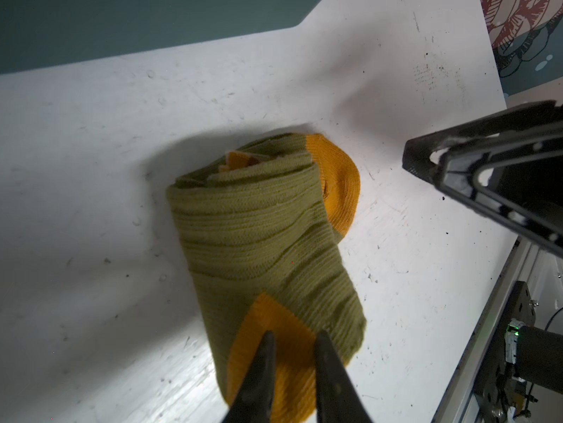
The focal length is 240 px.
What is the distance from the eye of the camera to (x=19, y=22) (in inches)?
3.07

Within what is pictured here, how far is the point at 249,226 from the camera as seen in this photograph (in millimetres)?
102

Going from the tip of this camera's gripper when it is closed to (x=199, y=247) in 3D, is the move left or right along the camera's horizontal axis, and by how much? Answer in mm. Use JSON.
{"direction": "left", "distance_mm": 40}

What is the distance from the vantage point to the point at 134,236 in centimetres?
11.8

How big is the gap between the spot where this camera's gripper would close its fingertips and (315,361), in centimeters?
1.1

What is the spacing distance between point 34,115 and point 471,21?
503 millimetres

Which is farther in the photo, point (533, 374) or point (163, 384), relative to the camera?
point (533, 374)

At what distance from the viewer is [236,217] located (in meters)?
0.101

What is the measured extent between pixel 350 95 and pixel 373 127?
0.113 ft

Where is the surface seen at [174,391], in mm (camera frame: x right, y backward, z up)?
(-53, -124, -84)

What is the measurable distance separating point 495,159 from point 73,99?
179 millimetres

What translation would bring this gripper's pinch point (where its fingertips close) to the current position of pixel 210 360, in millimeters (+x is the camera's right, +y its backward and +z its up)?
(-43, -37, -26)

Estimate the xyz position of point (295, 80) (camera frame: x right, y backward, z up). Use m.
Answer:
(0.010, -0.167, 0.087)

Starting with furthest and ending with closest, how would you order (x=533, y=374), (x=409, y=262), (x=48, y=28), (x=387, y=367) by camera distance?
(x=533, y=374), (x=409, y=262), (x=387, y=367), (x=48, y=28)

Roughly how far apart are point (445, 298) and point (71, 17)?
33.9 centimetres

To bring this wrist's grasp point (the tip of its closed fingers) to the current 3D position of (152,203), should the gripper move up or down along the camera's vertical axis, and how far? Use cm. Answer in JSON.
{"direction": "up", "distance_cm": 5.3}

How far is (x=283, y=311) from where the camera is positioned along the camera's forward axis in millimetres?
101

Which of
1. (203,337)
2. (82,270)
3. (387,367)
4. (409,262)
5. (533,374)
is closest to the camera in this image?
(82,270)

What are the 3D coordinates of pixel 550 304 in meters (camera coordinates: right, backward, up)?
(0.508, -0.421, -0.163)

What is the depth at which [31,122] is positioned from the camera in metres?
0.102

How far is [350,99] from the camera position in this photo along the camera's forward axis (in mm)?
194

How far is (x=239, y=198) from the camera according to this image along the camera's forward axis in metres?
0.100

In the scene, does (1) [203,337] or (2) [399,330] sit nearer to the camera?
(1) [203,337]

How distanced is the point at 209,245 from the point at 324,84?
0.477 ft

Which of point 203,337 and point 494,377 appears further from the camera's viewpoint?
point 494,377

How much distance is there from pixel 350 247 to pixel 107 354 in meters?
0.156

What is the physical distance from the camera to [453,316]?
25.8 cm
